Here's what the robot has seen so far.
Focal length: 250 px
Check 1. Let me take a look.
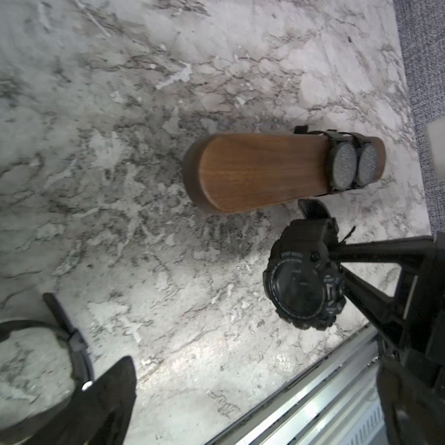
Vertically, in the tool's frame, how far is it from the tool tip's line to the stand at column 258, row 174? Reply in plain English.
4.2 centimetres up.
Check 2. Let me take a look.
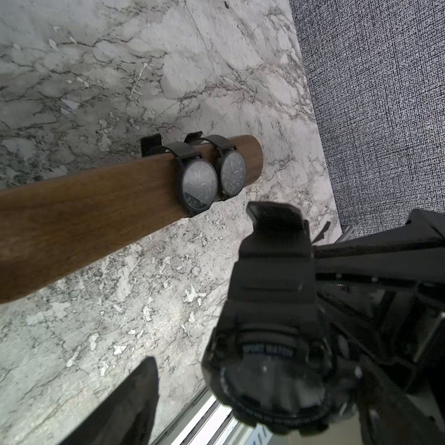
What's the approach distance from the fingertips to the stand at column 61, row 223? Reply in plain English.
5.6 centimetres in the pointing direction.
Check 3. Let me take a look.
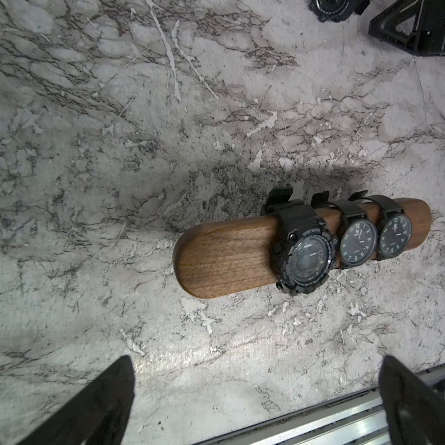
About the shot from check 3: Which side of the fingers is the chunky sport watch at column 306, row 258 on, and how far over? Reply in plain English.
Looks like 4.0 centimetres right.
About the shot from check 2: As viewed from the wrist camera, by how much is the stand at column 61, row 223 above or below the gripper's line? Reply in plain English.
Move 3.0 centimetres up.
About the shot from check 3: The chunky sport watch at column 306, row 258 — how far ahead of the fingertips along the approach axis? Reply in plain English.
9.0 centimetres along the approach axis.
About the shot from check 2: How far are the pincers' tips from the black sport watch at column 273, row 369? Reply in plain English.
I estimate 2.4 centimetres.
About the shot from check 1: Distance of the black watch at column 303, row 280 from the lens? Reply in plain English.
It's about 15.0 centimetres away.
